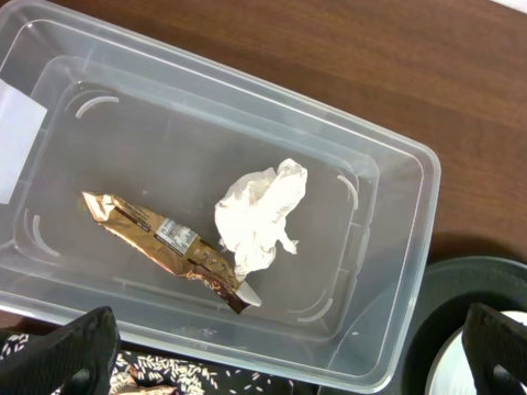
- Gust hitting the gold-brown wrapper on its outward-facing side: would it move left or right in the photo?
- Right
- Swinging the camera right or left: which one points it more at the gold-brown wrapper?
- Left
